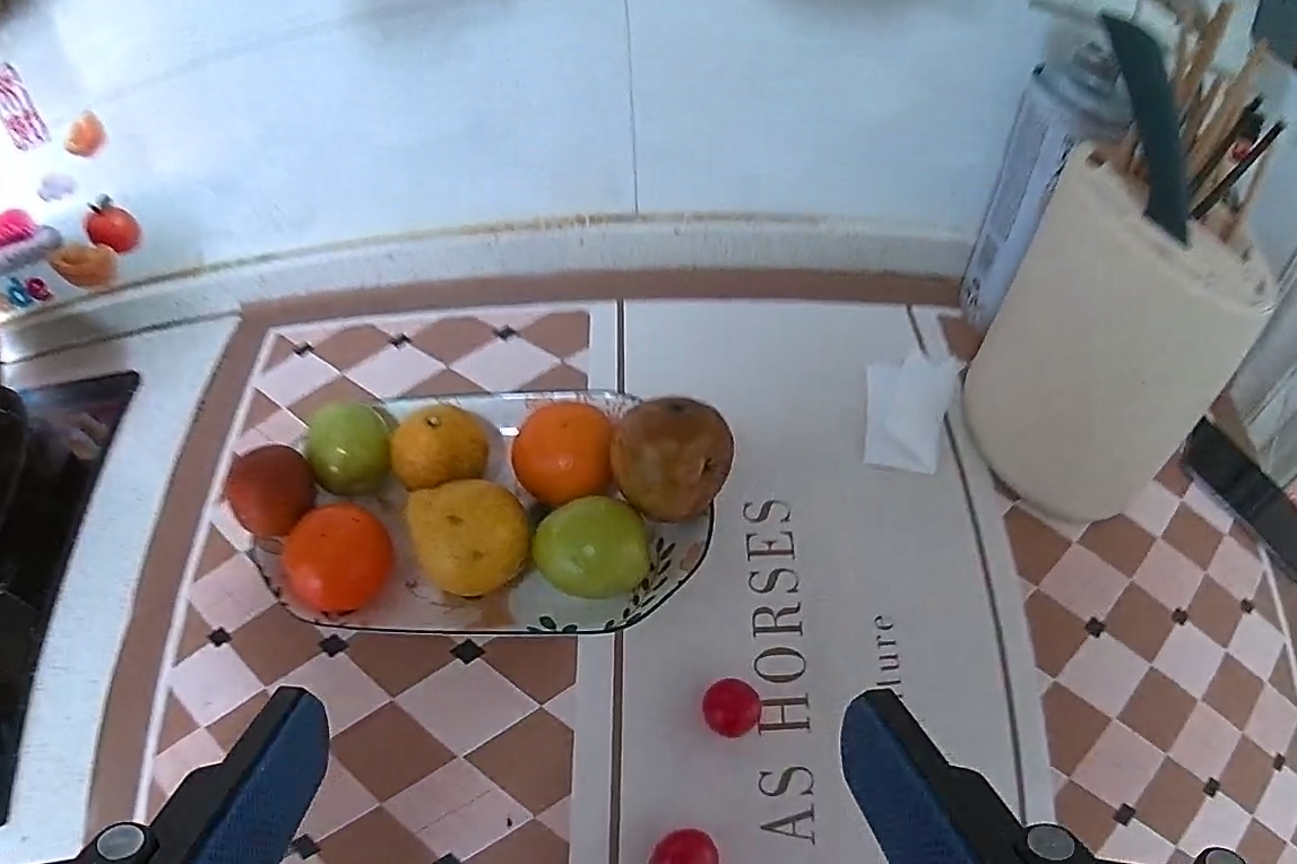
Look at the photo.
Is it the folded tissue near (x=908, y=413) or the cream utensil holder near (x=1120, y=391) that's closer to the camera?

The cream utensil holder

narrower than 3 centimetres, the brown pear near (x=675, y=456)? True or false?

False

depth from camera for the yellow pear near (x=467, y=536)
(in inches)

13.6 inches

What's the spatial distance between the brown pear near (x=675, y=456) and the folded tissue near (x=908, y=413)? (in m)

0.181 metres

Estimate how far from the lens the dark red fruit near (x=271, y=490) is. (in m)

0.368 metres

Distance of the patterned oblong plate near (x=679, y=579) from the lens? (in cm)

36.3 centimetres

